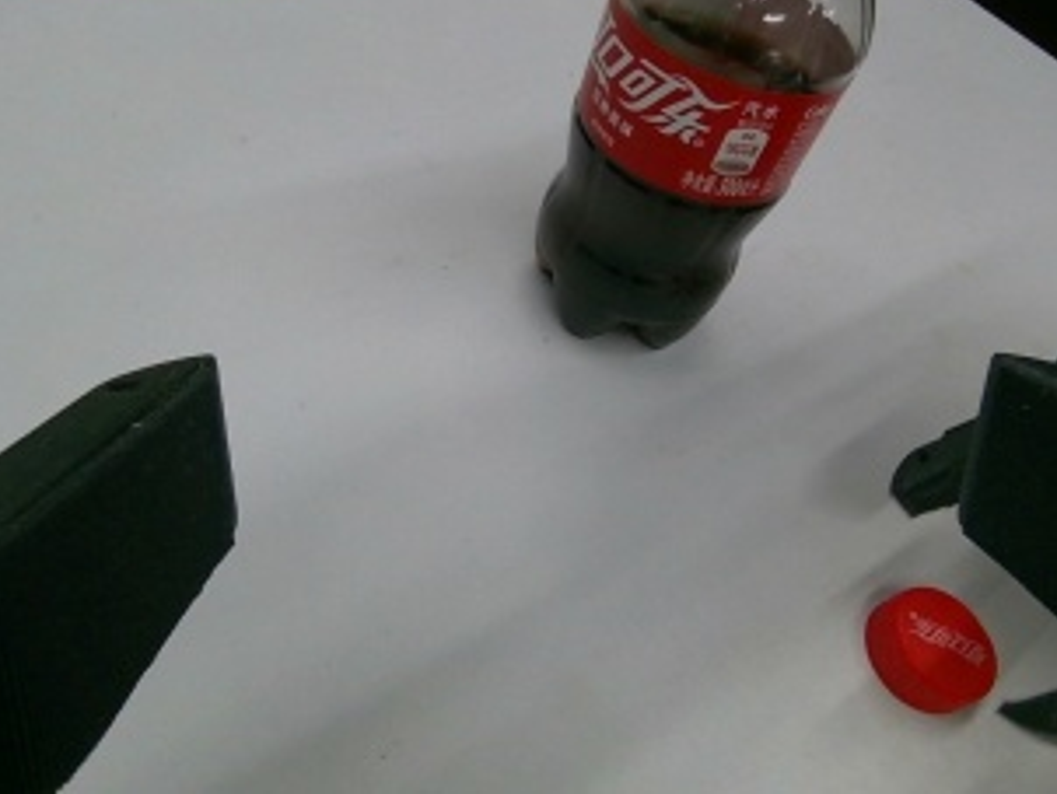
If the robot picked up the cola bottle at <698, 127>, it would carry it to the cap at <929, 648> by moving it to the right in the frame.
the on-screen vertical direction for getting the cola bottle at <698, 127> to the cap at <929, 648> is down
